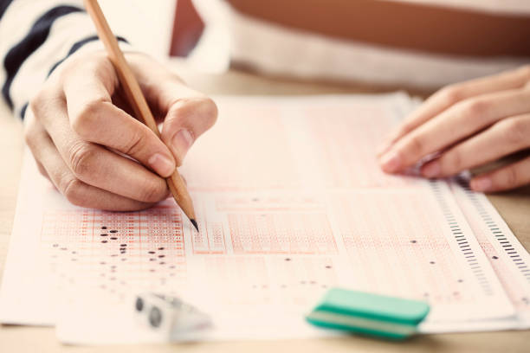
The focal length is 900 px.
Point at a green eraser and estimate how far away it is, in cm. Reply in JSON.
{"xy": [369, 313], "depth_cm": 32.3}
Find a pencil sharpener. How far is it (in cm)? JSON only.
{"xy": [168, 315], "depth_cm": 32.0}
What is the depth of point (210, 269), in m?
0.355
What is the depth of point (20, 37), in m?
0.455
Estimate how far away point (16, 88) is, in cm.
44.8
